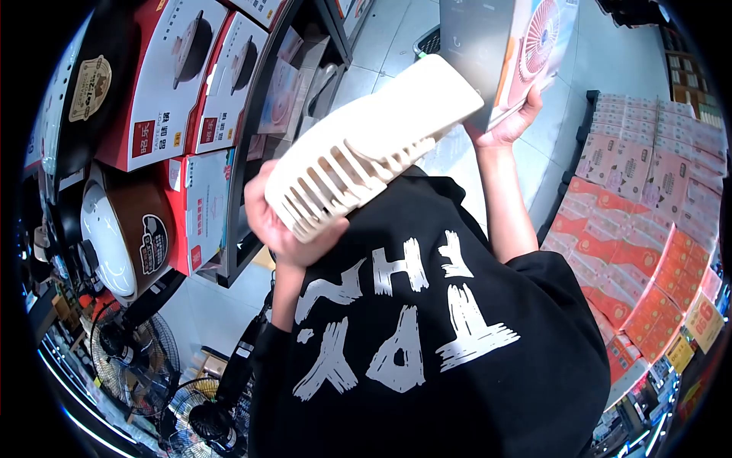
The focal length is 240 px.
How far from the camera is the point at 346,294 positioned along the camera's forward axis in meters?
0.255

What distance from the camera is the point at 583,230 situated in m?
1.011

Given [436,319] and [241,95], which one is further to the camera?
[241,95]

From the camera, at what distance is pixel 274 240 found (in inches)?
8.55

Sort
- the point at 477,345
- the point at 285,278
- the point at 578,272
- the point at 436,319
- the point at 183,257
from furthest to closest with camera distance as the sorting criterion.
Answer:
the point at 578,272, the point at 183,257, the point at 285,278, the point at 436,319, the point at 477,345

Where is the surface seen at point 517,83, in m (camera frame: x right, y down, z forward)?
(0.140, -0.150, 0.173)

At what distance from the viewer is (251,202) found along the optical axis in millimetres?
184

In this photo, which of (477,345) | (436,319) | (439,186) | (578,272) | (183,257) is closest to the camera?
(477,345)

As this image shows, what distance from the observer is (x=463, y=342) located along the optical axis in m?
0.171

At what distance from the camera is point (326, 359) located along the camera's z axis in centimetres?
19.0

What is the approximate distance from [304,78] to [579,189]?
162.9cm

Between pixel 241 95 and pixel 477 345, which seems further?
pixel 241 95

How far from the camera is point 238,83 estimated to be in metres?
0.289

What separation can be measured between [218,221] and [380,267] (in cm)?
36.5

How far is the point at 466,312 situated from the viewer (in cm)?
19.5

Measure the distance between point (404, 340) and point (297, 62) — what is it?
829 millimetres

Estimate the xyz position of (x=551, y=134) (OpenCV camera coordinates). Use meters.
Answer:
(1.232, -0.690, 1.246)

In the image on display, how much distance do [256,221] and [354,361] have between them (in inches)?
6.04

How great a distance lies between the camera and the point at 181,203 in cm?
27.8

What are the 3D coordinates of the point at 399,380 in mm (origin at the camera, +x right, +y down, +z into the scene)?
(16, 121, 162)

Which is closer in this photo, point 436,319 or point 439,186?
point 436,319

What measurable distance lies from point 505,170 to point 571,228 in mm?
1332

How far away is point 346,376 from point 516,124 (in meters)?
0.342
